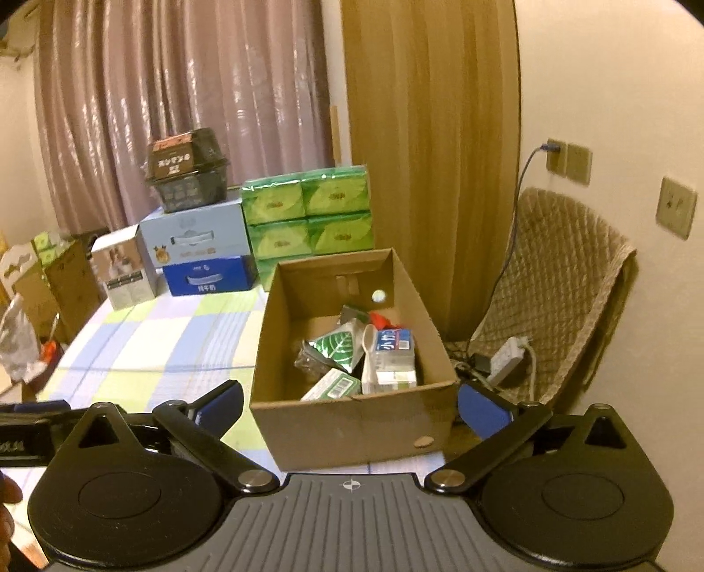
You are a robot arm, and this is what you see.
(1) What's the range from the camera to the surface at <412, 89> (centimetres)? A rough figure will do.
Solution: 71
(2) What's the spatial distance between the surface at <244, 330> and the surface at <395, 385> (centimetres)? A rough figure will do.
Solution: 35
(3) In the actual world, the surface at <130, 315> is how far from the surface at <137, 161> (centimetres)? A rough figure will do.
Solution: 122
(4) Which is the more distant of the surface at <244, 330> and the surface at <176, 546>?
Solution: surface at <244, 330>
(5) Distance of the surface at <395, 385> from the lens (centimetres)? A rough figure will do.
Solution: 41
(6) Could you estimate how far the surface at <603, 205> is from the camera (centimetres)? A rough figure will do.
Solution: 54
(7) Tell me the distance between the surface at <412, 89> and the surface at <603, 205>. Report lengths in centimetres. A rough figure will do.
Solution: 54
(8) What's the depth to the surface at <137, 161> (centimetres)? A rough figure will do.
Solution: 139
